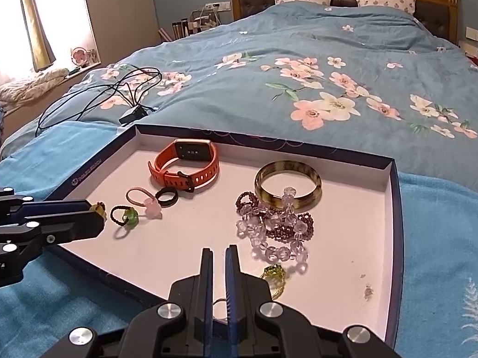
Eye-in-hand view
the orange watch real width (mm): 69
